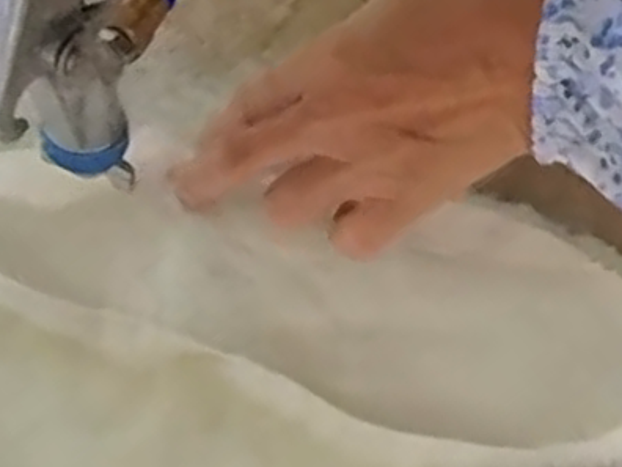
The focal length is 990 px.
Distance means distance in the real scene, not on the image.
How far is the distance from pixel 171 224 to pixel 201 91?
6.1 cm

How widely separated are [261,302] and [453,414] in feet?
0.275

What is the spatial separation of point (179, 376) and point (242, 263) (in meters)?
0.050

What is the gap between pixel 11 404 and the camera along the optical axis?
1.295ft

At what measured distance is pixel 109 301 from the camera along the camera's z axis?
1.272 ft

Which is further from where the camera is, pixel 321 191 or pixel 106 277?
pixel 106 277

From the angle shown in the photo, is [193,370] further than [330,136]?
Yes

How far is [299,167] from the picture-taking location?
352 mm

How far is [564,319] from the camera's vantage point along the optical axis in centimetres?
37.2

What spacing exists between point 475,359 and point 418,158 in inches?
3.45

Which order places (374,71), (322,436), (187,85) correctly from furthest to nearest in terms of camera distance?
1. (187,85)
2. (322,436)
3. (374,71)

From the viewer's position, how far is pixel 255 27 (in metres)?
0.423

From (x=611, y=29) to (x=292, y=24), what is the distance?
160 millimetres

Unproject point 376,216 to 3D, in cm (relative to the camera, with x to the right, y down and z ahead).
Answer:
(2.3, -0.6, 34.9)

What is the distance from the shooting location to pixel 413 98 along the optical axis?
1.076 ft

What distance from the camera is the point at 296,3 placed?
1.386 ft

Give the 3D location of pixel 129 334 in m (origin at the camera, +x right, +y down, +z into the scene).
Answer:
(-0.070, 0.039, 0.387)

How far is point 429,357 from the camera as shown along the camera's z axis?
375 millimetres

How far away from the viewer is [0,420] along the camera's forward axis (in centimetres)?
39.5

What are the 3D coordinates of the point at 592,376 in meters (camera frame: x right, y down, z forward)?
(0.105, 0.053, 0.364)

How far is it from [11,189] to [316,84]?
0.128m

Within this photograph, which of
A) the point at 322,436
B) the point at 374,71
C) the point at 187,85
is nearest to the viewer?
the point at 374,71
